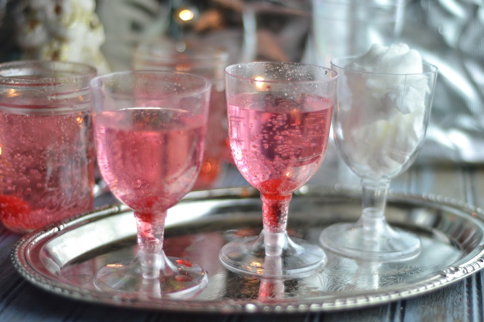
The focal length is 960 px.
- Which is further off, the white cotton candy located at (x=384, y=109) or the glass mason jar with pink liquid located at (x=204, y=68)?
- the glass mason jar with pink liquid
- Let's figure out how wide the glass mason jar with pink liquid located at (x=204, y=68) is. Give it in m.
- 0.069 metres
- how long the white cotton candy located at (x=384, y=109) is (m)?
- 0.079 metres
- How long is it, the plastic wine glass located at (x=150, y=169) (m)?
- 0.125 metres
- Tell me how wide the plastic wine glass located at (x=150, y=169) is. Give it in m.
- 0.054 metres
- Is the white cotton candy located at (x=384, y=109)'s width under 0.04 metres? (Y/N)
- N
